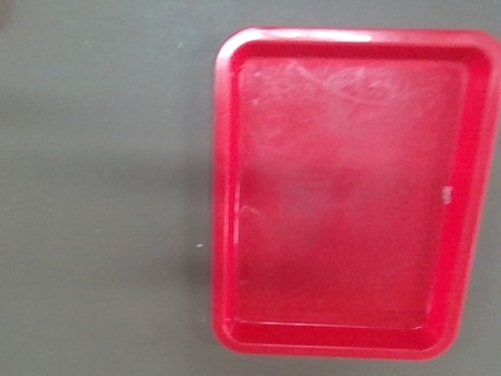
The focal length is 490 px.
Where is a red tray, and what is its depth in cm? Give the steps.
Position in the image: (357, 135)
Endpoints: (358, 355), (362, 30)
Apparent size = sqrt((362 - 358)^2 + (355 - 30)^2) = 325 px
True size: about 33.0 cm
Distance from the camera = focal length * true size / apparent size = 490 * 33.0 / 325 = 49.8 cm
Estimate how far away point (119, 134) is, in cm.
50.3
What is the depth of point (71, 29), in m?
0.47
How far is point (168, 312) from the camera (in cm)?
56.6
